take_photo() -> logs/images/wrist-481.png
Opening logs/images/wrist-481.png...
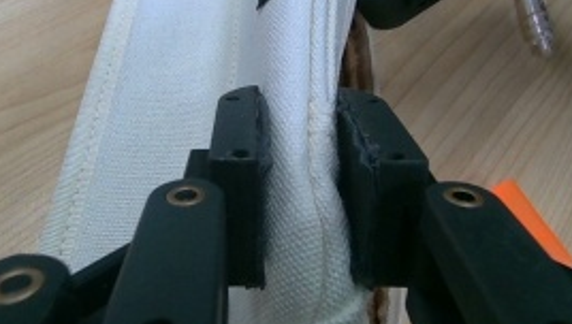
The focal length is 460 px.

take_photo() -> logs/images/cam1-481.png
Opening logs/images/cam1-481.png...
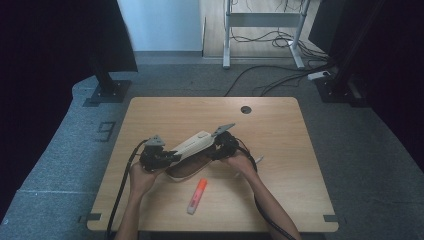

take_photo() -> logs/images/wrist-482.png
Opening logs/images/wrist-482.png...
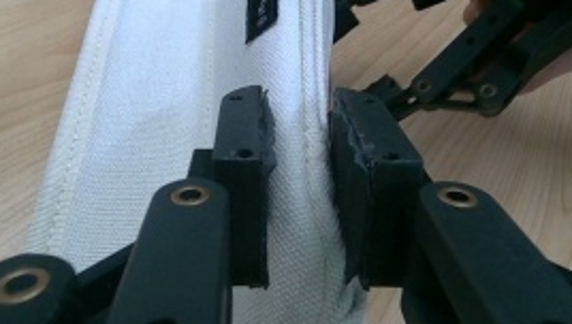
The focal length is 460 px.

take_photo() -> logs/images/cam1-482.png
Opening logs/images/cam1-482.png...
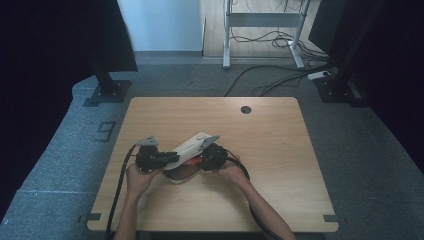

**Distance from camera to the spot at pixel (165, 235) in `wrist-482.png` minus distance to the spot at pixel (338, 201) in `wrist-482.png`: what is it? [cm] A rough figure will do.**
-4 centimetres.

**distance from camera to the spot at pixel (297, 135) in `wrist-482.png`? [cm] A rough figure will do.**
11 centimetres.

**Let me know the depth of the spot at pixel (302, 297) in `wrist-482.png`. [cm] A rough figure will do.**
10 centimetres.

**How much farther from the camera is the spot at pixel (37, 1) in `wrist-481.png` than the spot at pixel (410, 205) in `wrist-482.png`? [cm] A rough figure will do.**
12 centimetres.

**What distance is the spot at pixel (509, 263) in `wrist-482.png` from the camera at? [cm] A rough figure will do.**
6 centimetres.

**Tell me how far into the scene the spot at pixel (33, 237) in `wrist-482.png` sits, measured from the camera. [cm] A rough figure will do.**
16 centimetres.

